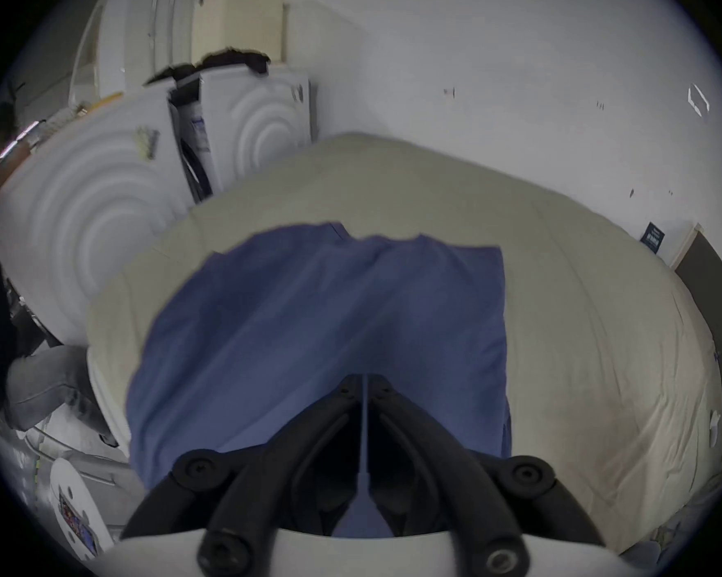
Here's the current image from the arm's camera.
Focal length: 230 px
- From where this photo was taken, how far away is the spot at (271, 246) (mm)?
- 323 mm
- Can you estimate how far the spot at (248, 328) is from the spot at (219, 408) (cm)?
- 9.5 cm
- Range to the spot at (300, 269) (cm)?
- 29.7 cm
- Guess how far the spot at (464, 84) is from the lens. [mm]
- 615 mm
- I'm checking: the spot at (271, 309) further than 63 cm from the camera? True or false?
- false
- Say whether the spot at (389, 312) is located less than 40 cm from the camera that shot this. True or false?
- true
